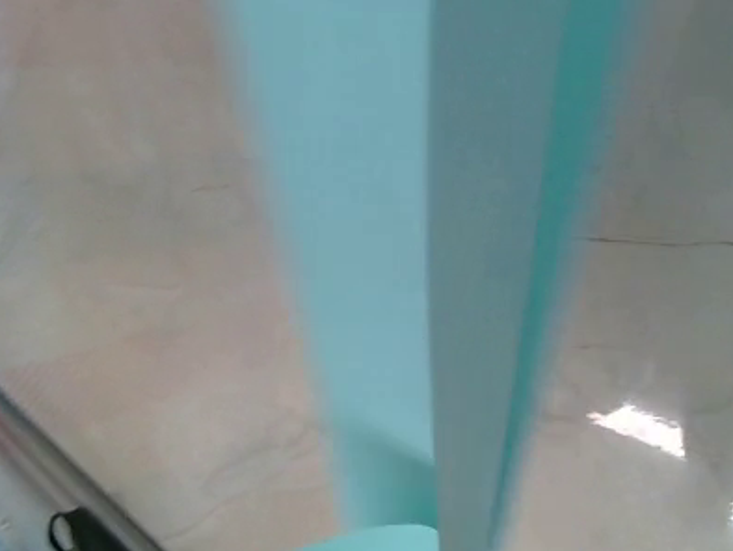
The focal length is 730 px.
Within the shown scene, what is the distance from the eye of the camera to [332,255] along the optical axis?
0.851 ft

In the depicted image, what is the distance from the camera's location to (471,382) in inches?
8.61

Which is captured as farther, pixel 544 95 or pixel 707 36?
pixel 544 95

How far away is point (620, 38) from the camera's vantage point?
0.165 metres

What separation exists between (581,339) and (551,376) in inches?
0.62

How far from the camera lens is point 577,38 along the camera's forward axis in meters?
0.173

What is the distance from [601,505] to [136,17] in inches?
10.53

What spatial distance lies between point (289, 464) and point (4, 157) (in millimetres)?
297

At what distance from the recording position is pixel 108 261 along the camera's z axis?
0.401 m

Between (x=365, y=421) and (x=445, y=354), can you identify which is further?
(x=365, y=421)

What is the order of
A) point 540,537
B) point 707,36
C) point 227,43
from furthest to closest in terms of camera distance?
point 227,43 → point 540,537 → point 707,36

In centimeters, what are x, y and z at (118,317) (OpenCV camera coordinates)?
(-13.2, 2.3, 40.7)

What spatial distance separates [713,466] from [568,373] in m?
0.044

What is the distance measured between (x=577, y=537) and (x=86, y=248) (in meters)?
0.317

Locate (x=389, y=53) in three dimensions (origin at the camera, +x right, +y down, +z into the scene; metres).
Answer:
(0.007, -0.064, 0.219)

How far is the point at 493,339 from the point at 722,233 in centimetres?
7.3

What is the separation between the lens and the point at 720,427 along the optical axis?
16.3cm

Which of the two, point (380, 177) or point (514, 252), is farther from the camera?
point (380, 177)

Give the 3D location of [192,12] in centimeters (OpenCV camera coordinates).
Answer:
(-6.5, -9.9, 29.3)

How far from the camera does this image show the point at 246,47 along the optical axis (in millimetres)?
271

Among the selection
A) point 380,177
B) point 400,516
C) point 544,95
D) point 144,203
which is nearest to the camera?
point 544,95

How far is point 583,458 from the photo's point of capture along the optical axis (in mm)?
194

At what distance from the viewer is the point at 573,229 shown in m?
0.183
